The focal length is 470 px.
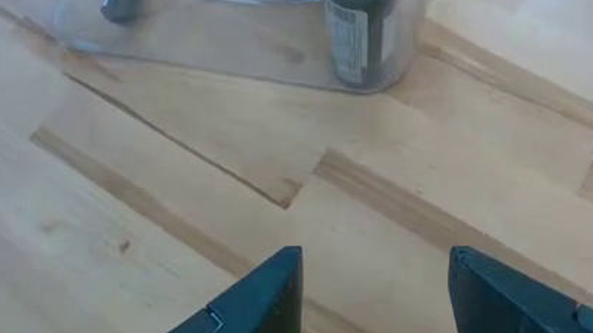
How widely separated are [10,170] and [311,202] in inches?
6.92

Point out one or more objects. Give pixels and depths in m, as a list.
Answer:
- tub [255,32]: 0.302 m

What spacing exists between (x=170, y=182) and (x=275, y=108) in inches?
2.85

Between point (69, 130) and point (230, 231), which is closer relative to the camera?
point (230, 231)

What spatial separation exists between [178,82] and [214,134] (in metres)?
0.043

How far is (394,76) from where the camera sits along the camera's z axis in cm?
27.3

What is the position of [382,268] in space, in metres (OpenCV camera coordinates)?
(0.045, 0.052, 0.240)

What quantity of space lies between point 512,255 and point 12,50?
0.324m

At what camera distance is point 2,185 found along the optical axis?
0.285m

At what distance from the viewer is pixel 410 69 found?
280 mm

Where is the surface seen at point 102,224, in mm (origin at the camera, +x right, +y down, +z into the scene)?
(-105, 32, 269)

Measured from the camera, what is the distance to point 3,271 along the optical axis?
26.6cm

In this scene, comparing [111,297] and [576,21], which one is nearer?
[111,297]

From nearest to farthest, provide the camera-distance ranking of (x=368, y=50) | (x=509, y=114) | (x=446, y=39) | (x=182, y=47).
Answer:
(x=368, y=50) → (x=509, y=114) → (x=446, y=39) → (x=182, y=47)

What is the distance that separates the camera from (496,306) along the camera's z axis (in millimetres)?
77

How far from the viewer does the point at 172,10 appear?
1.035 ft

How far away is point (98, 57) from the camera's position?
1.015ft

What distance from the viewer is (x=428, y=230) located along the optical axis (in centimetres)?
24.4
